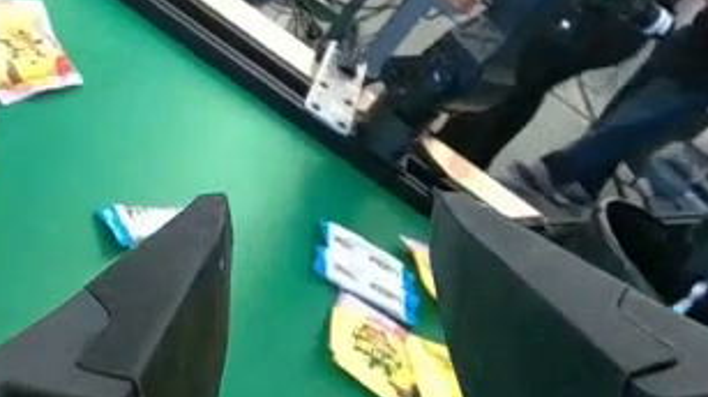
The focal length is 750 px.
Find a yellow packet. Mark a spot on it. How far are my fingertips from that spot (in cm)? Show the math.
Where the fingertips would meet: pixel (341, 231), depth ~ 11.0 cm
Yellow packet: pixel (367, 335), depth ~ 51.2 cm
Forward = object depth - fingertip depth = 51.2 - 11.0 = 40.2 cm
Right of the fingertips ~ 5.5 cm
Down from the fingertips ~ 14.2 cm
Distance = sqrt(forward**2 + right**2 + down**2) = sqrt(40.2**2 + 5.5**2 + 14.2**2) = 43.0 cm
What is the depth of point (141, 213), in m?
0.480
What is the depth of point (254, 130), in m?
0.657
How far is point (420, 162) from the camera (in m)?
0.752
